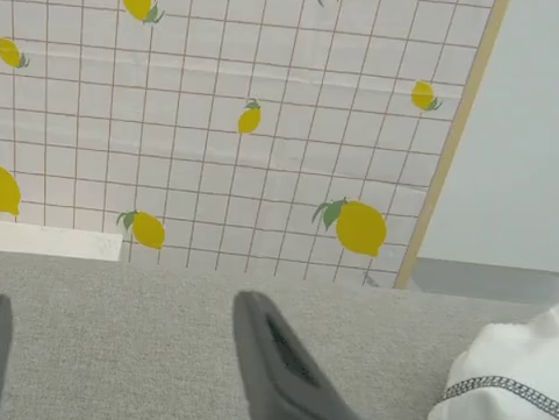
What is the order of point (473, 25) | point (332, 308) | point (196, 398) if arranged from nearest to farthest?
point (196, 398) < point (332, 308) < point (473, 25)

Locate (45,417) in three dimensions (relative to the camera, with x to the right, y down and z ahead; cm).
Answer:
(-10.8, 9.9, 24.8)

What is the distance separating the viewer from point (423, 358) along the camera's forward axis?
1.233 ft

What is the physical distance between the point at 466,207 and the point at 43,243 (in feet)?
2.579

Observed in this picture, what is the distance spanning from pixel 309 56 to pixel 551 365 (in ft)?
2.119

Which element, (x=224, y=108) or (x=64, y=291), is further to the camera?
(x=224, y=108)

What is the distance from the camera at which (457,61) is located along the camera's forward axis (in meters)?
0.911

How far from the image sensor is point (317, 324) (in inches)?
15.46

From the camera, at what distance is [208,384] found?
0.302 metres

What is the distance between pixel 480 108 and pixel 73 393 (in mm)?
993

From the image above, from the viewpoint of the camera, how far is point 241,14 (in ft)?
2.734

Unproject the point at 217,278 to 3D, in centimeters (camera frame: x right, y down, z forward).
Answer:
(-4.6, 5.1, 43.7)

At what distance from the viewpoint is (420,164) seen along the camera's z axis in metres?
0.964

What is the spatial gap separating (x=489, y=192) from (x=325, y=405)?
3.853 ft

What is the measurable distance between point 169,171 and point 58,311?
22.96 inches

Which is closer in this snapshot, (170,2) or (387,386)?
(387,386)

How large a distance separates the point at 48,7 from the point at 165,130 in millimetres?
244

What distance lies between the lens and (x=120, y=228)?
92.8 cm

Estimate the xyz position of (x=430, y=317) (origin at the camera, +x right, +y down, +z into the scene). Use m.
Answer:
(0.101, 0.075, 0.437)

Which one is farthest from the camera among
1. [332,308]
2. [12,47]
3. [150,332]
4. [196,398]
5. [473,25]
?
[473,25]

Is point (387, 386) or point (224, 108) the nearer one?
point (387, 386)

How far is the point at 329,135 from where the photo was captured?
36.31 inches

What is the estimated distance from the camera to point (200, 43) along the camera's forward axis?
2.746ft
